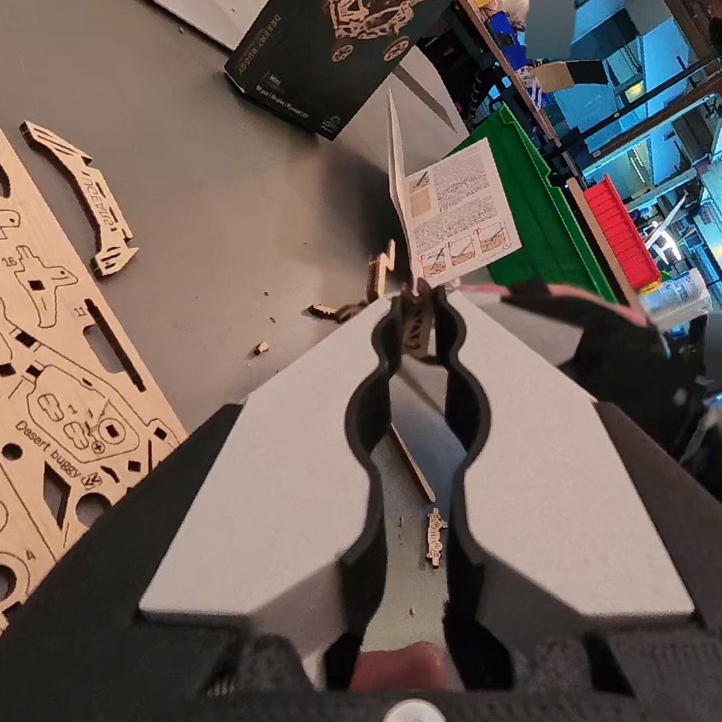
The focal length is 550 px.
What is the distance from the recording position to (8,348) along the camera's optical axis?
15.7cm

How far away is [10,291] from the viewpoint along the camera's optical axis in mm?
165

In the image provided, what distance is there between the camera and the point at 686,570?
0.209 feet

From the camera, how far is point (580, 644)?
0.058 meters

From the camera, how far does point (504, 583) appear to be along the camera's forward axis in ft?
0.218

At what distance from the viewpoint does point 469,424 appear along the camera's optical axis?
9.8 centimetres

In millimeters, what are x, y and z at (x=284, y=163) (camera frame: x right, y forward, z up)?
(-42, 341, 120)

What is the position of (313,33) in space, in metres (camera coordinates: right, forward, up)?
(-0.023, 0.316, 0.185)

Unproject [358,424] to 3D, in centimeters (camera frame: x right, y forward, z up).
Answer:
(0.1, 9.6, -1.1)

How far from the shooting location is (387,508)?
0.266 meters

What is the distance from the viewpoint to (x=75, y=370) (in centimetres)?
16.9

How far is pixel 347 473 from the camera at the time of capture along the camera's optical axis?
0.269ft
